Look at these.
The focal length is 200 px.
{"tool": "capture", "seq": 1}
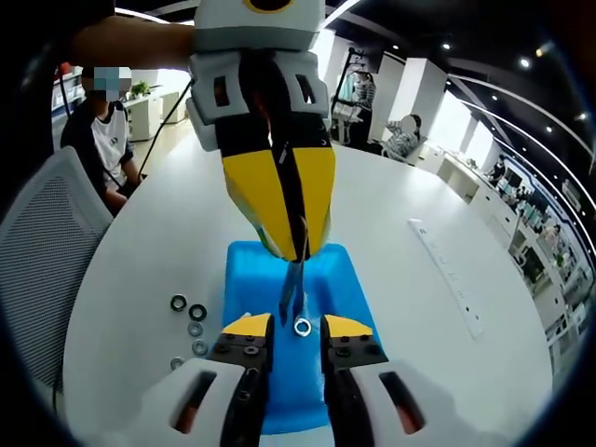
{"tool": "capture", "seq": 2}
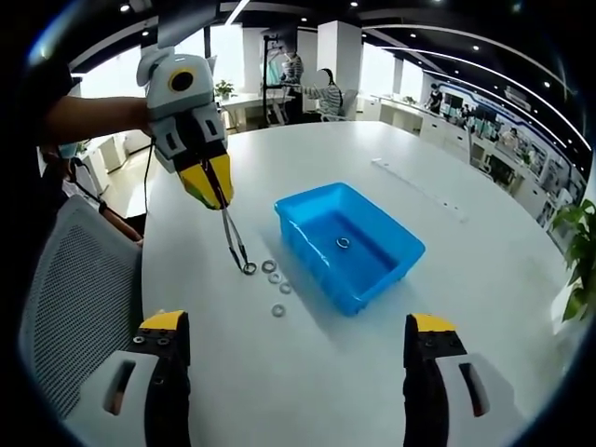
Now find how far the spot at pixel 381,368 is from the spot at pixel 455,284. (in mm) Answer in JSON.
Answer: {"estimate_mm": 173}
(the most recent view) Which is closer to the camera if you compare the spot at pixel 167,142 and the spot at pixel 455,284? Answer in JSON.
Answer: {"estimate": "spot at pixel 167,142"}
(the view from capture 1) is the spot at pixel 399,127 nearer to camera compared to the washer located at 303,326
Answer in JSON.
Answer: {"estimate": false}
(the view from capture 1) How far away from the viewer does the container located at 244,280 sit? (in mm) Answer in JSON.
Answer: {"estimate_mm": 205}
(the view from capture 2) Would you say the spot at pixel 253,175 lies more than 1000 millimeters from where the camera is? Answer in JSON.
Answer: {"estimate": false}
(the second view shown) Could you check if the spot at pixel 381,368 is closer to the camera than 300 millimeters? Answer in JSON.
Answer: {"estimate": true}
